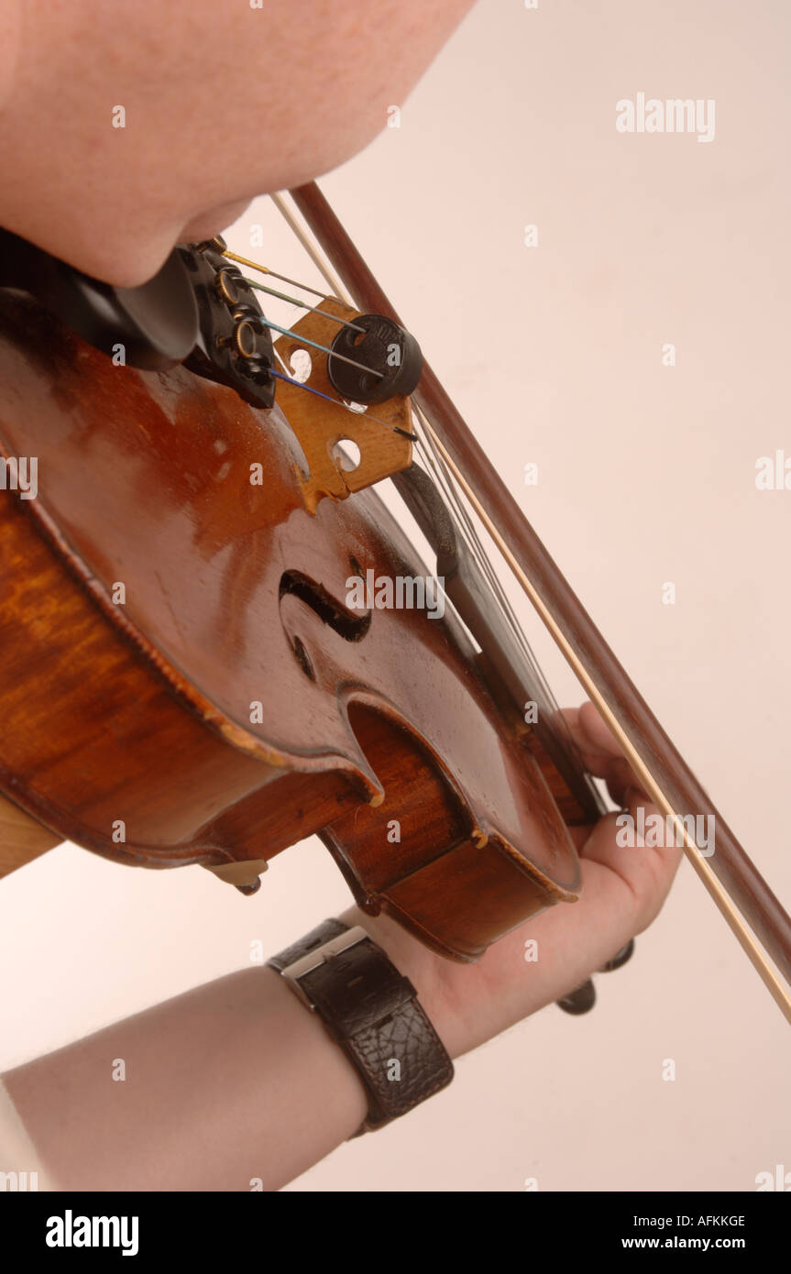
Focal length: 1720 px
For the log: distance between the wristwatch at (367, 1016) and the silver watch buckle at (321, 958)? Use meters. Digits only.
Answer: 0.024
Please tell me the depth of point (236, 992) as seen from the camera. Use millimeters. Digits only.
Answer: 447
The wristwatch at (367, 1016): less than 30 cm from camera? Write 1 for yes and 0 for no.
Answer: 0
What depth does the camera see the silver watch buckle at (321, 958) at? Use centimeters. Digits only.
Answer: 45.6
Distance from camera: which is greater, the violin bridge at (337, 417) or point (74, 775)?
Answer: violin bridge at (337, 417)
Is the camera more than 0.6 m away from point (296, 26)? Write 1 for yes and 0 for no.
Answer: 0
